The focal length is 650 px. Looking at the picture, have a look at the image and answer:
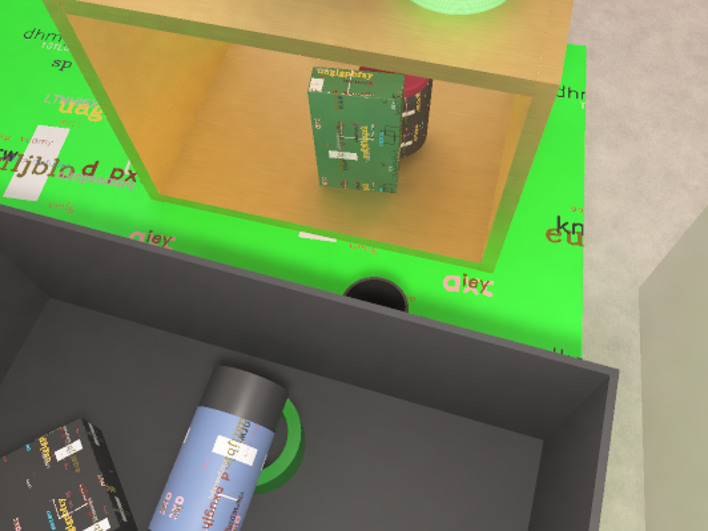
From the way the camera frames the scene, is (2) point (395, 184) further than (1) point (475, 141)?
No

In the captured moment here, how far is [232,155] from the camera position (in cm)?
85.0

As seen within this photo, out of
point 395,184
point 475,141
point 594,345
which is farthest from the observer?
point 594,345

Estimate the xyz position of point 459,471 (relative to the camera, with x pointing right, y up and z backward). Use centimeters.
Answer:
(10.9, -21.3, -67.0)

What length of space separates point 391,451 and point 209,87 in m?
0.548

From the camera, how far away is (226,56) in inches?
36.67

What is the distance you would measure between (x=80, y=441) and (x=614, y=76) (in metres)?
1.747

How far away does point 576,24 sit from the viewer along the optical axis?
197.1 centimetres

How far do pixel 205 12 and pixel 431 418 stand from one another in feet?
1.488

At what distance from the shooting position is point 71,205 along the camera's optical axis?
0.841 m

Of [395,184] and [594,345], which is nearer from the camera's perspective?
[395,184]

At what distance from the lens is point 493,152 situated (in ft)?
2.757

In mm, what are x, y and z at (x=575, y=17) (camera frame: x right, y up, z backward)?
(672, 750, -1984)

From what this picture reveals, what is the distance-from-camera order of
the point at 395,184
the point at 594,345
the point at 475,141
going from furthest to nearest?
the point at 594,345 > the point at 475,141 > the point at 395,184

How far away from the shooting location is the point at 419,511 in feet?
2.143

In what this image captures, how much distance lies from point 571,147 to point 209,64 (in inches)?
19.56

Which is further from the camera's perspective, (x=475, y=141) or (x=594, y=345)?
(x=594, y=345)

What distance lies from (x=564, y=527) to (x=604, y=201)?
1.319 metres

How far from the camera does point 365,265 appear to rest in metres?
0.789

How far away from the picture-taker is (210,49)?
881 millimetres

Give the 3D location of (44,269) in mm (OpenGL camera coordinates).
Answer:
(-324, -4, -686)

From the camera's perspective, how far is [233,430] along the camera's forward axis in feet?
1.874

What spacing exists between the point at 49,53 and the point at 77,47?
41.9cm
